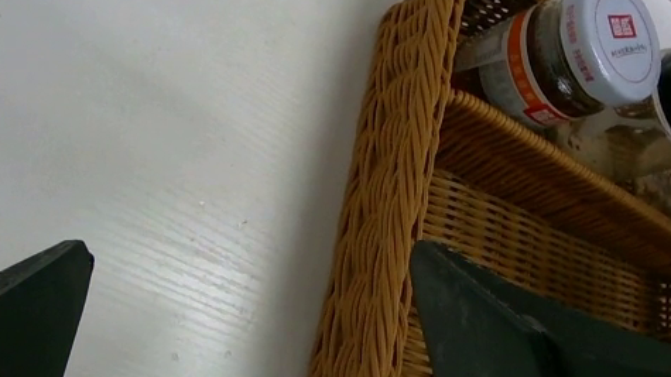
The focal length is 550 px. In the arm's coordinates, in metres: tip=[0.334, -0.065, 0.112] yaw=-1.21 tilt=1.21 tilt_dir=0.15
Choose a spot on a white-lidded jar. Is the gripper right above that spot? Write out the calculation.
White-lidded jar: pixel (608, 37)
Going straight down, the gripper lands at: (146, 288)
Error right in the image ≈ 0.172 m
Error up in the image ≈ 0.107 m
Image right, in the arm's axes = (cos(yaw), sin(yaw)) = (cos(-1.21), sin(-1.21)) = (0.353, -0.936)
Image up, in the arm's axes = (-sin(yaw), cos(yaw)) = (0.936, 0.353)
Move = error right · image right + error up · image up = 0.172 · (0.353, -0.936) + 0.107 · (0.936, 0.353) = (0.161, -0.123) m
New position = tip + move = (0.334, -0.065) + (0.161, -0.123) = (0.495, -0.188) m
Distance to move = √(0.161² + (-0.123)²) = 0.203 m
Lined up (within 0.02 m)? 0.203 ≥ 0.02, so no
